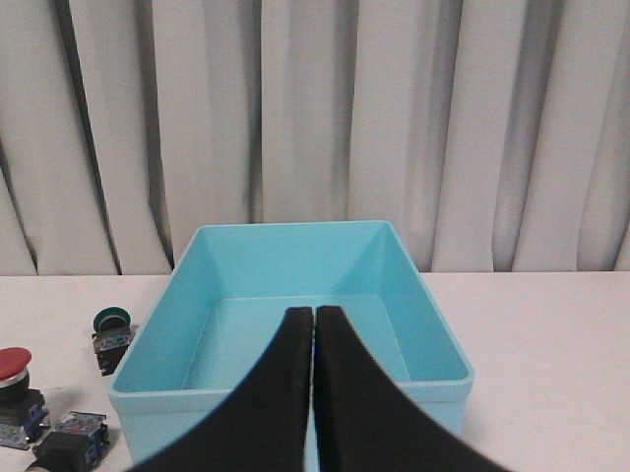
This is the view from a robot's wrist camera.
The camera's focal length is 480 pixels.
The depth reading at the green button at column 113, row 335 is 50.6 centimeters.
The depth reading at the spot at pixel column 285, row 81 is 56.8 centimeters.
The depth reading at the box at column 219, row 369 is 49.0 centimeters.
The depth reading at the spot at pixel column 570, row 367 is 49.7 centimeters.
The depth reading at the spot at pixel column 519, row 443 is 40.3 centimeters.
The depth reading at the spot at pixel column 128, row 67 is 57.9 centimeters.
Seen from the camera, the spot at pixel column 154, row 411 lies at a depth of 31.3 centimeters.
